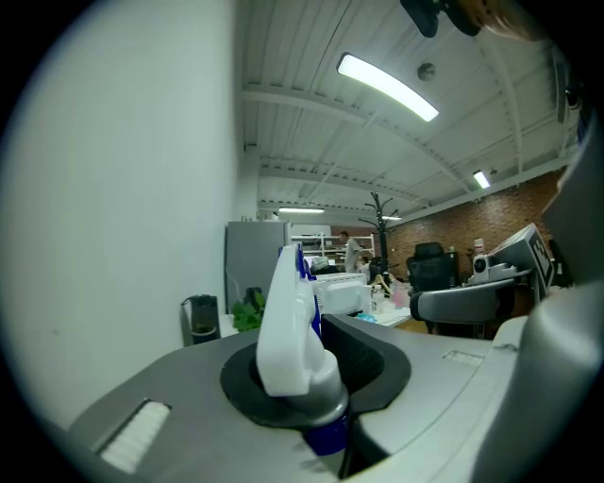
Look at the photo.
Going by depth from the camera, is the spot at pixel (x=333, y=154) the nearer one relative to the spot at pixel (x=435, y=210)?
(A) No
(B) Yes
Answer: (B)
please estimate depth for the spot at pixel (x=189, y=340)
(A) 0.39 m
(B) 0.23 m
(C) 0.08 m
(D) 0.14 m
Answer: (A)
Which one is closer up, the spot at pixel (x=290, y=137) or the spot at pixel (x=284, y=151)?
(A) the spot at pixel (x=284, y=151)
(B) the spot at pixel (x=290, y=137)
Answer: (B)
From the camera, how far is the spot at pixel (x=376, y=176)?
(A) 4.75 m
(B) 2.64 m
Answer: (B)
